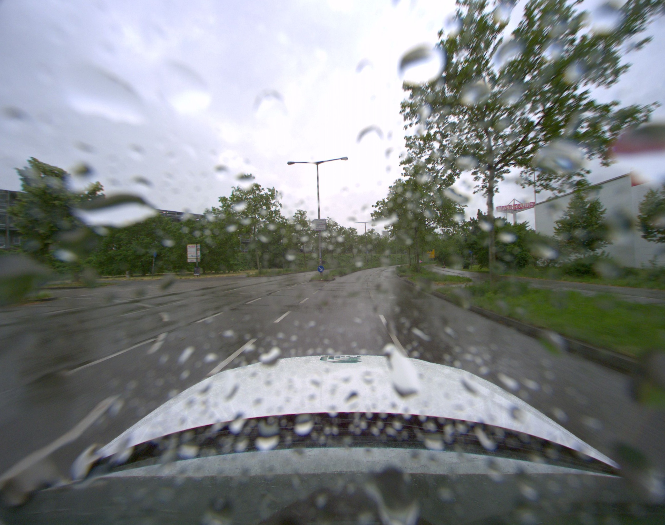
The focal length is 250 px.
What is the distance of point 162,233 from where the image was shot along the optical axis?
43.9m

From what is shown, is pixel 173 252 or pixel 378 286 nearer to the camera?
pixel 378 286

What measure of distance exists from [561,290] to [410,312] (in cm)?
586

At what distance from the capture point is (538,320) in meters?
5.46

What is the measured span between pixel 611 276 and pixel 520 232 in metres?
9.31

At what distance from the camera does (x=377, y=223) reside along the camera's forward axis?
27.8m

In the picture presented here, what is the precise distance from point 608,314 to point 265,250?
228 feet

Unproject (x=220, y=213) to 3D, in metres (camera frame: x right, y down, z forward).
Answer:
(-13.09, -5.23, 27.99)

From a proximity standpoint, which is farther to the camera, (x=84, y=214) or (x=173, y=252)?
(x=173, y=252)

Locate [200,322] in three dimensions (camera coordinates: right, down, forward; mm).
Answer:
(-3516, 1555, 6417)

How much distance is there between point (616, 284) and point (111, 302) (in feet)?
71.7

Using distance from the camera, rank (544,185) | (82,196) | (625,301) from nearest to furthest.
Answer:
(625,301)
(544,185)
(82,196)

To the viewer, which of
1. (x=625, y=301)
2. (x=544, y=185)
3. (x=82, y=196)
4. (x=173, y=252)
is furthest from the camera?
(x=173, y=252)

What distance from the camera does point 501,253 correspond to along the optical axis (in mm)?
22391

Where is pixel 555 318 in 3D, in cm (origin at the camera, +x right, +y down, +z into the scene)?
(466, 121, 531)

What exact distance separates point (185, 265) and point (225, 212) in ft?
51.9

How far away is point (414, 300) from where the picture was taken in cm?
969

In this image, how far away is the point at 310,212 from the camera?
2101 cm

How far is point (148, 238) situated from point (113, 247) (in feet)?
19.2

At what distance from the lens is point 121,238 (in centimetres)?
3648

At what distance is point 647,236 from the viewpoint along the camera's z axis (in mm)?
17961

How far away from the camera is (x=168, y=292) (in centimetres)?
1342

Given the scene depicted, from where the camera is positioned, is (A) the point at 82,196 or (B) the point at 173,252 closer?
(A) the point at 82,196
